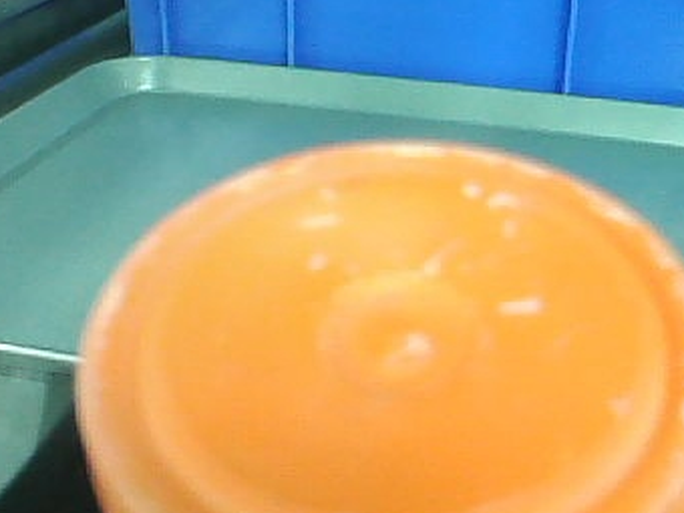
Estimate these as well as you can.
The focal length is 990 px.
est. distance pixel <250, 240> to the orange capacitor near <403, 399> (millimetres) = 22
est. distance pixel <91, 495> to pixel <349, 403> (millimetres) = 28
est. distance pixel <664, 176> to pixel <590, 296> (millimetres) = 357
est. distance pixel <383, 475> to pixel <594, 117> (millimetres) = 411
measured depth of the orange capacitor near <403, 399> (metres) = 0.077
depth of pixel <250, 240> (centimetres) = 9.1
